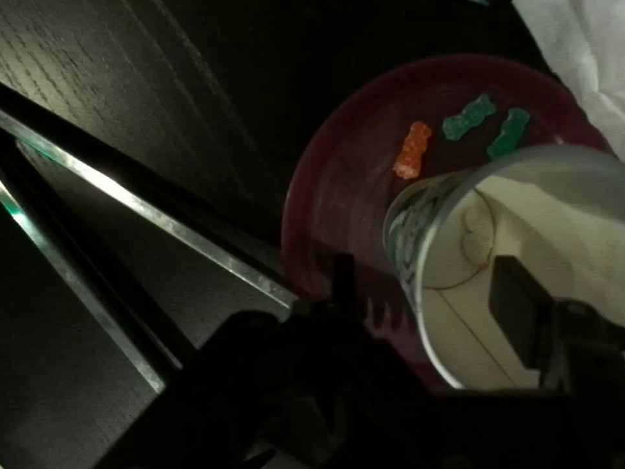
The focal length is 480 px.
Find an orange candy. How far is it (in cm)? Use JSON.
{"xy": [412, 149], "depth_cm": 24.9}
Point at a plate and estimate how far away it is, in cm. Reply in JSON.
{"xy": [339, 188], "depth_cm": 25.5}
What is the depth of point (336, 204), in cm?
25.6
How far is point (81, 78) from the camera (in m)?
0.233
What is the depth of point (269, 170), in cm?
25.2
